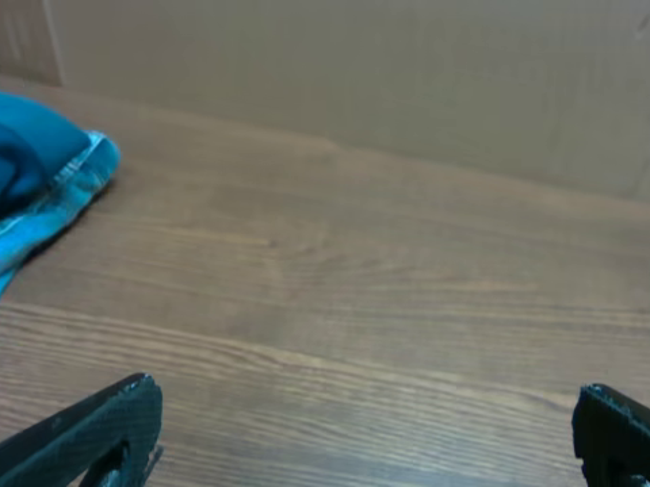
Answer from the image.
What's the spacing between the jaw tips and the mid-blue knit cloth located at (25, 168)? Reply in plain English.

The mid-blue knit cloth located at (25, 168) is 32.7cm away.

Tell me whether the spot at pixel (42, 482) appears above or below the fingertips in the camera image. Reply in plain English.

In the camera image, the spot at pixel (42, 482) is below the fingertips.

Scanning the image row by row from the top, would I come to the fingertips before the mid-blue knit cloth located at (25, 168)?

No.

